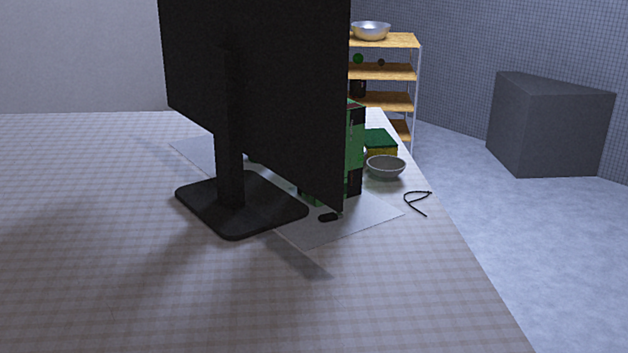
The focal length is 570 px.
(1) which of the surface at [347, 181] and the sponge at [380, 142] does the camera see from farther away
Reply in plain English.
Solution: Of the surface at [347, 181] and the sponge at [380, 142], the one sitting further away is the sponge at [380, 142].
(2) How much distance lies between the surface at [347, 181] and the surface at [302, 185], point to point in cm? Roughly is fine. Reply in plain English.
Solution: A string stretched from the surface at [347, 181] to the surface at [302, 185] would measure 22 cm.
(3) Please report the distance between the lens and the plug at [330, 216]. Give it in cm. Roughly is fine. Reply in plain English.
Solution: The image puts the plug at [330, 216] at a depth of 97 cm.
(4) The bowl at [386, 165] — depth in cm? Roughly is fine. Reply in plain English.
Solution: In this image, the depth of the bowl at [386, 165] is roughly 117 cm.
(5) For this image, determine the depth of the surface at [356, 130]. Give it in cm. Roughly is fine. Reply in plain English.
Solution: Along the camera's viewing axis, the surface at [356, 130] is 100 cm out.
(6) Depth estimate for the monitor at [259, 87], please. Give it in cm. Roughly is fine. Reply in plain English.
Solution: The camera sees the monitor at [259, 87] at a depth of 86 cm.
(7) Need depth of the surface at [205, 167] from the camera. Give it in cm. Roughly is fine. Reply in plain English.
Solution: The estimated depth of the surface at [205, 167] from the camera is 116 cm.
(8) How far back from the lens is the surface at [302, 185] in cm? Roughly is fine. Reply in plain English.
Solution: The camera is separated from the surface at [302, 185] by 83 cm.
